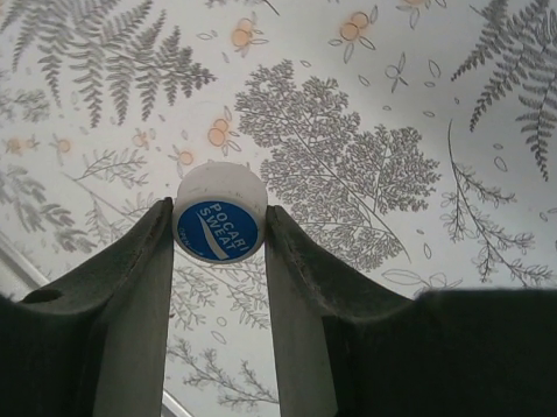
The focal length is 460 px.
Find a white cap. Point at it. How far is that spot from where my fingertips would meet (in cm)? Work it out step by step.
Where the fingertips would meet: pixel (220, 213), depth ≈ 14.9 cm
White cap: pixel (219, 227), depth ≈ 13.6 cm
Forward = object depth - fingertip depth = 13.6 - 14.9 = -1.3 cm
Right of the fingertips ≈ 0.0 cm
Down from the fingertips ≈ 0.3 cm
Distance = √(forward² + right² + down²) = √((-1.3)² + 0.0² + 0.3²) = 1.3 cm
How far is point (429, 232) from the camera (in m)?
0.25
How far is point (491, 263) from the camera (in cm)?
24.2
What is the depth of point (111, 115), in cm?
29.8
